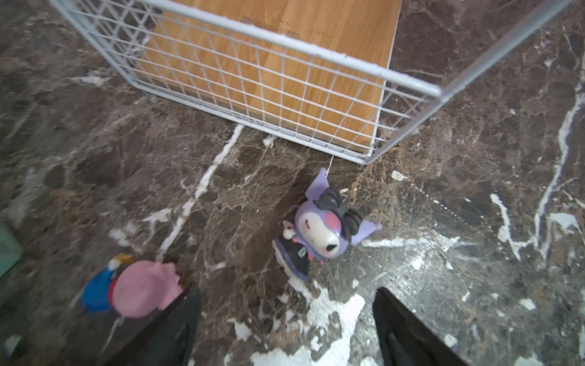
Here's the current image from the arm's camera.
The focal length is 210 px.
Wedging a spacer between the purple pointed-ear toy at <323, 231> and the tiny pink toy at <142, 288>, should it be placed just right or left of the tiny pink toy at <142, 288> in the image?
right
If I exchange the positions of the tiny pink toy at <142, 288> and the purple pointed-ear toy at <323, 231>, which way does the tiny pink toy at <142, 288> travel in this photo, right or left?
right
